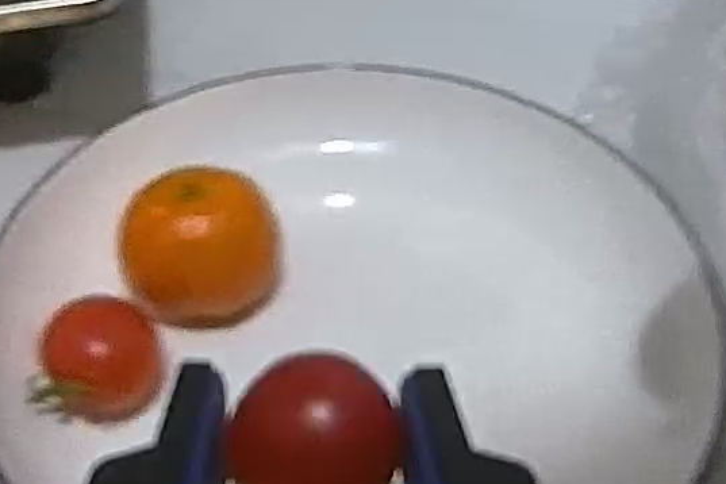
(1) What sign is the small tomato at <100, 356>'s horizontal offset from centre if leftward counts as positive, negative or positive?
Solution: Positive
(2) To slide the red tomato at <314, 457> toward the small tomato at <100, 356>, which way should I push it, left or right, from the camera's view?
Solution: Left
